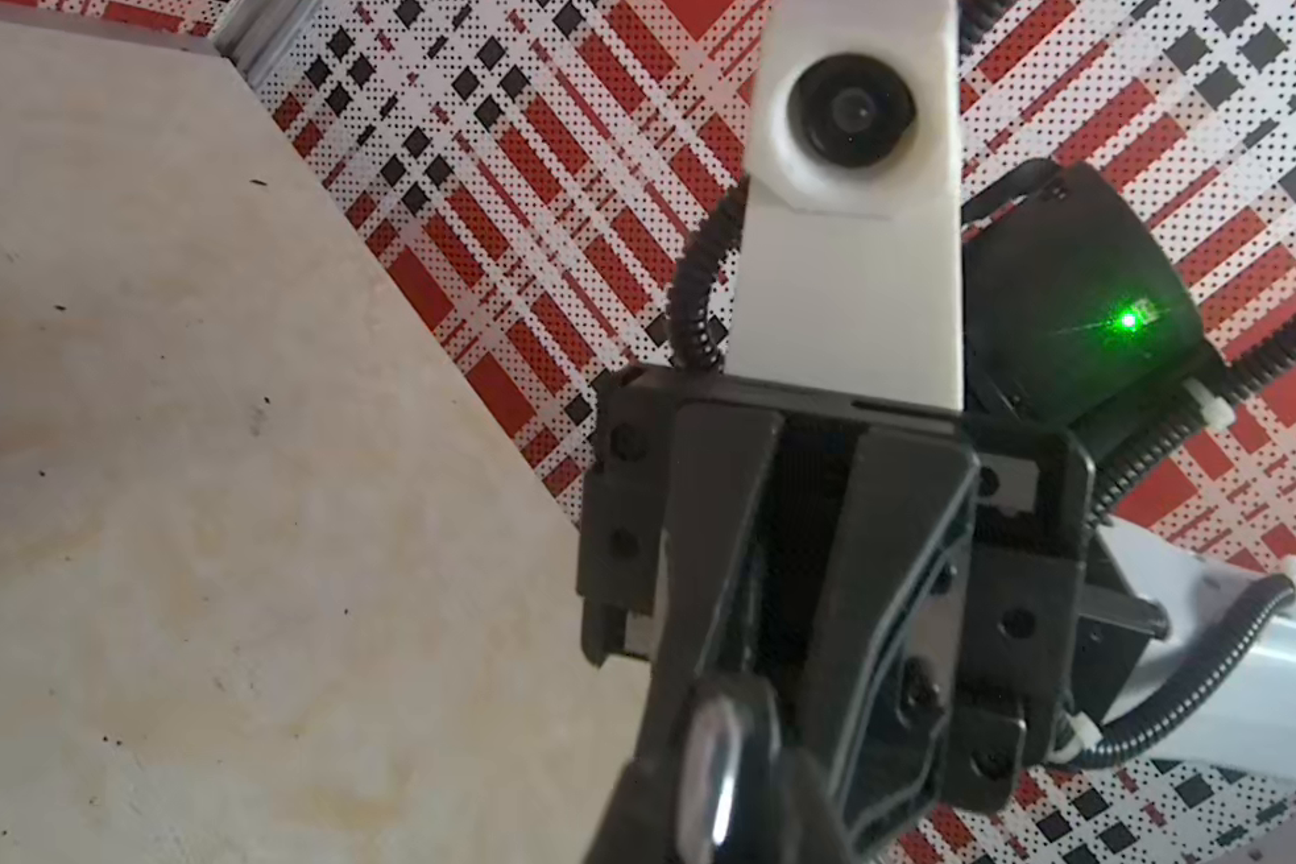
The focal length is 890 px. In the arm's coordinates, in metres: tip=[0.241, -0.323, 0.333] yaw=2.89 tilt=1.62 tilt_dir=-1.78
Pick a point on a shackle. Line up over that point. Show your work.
Shackle: pixel (712, 757)
Going straight down, the gripper lands: below the image
Gap right in the image ≈ -0.010 m
Gap up in the image ≈ -0.005 m (measured in the arm's xy plane; from this camera angle, the point appears above the landing spot)
Image right, in the arm's axes = (cos(yaw), sin(yaw)) = (cos(2.89), sin(2.89)) = (-0.969, 0.249)
Image up, in the arm's axes = (-sin(yaw), cos(yaw)) = (-0.249, -0.969)
Move = gap right × image right + gap up × image up = -0.010 × (-0.969, 0.249) + (-0.005) × (-0.249, -0.969) = (0.011, 0.002) m
New position = tip + move = (0.241, -0.323) + (0.011, 0.002) = (0.252, -0.321) m
Distance to move = √(0.011² + 0.002²) = 0.011 m
Lined up before the move (within 0.02 m)? 0.011 < 0.02, so yes
